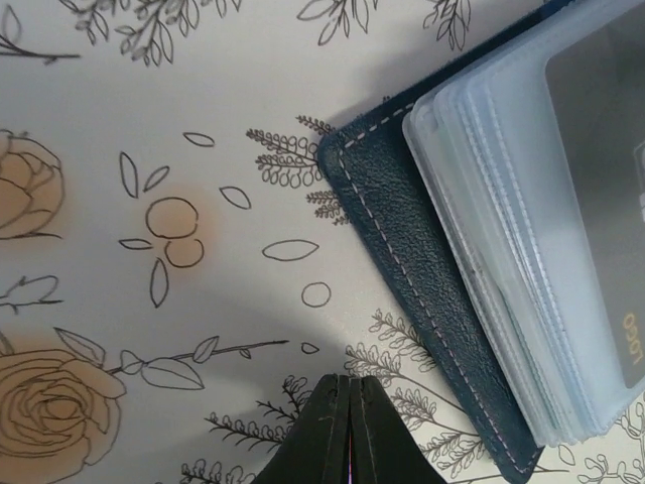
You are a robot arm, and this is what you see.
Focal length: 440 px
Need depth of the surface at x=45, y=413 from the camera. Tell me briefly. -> 79 millimeters or so.
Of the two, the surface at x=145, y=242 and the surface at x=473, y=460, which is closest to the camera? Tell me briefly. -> the surface at x=145, y=242
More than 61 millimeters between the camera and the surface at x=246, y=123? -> Yes
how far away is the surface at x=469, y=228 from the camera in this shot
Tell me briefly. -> Around 88 millimeters.
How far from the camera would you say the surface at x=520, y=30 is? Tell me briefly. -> 96 millimeters or so.
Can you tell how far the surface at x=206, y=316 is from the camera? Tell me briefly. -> That's 85 millimeters.
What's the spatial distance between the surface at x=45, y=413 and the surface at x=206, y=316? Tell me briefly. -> 32 millimeters
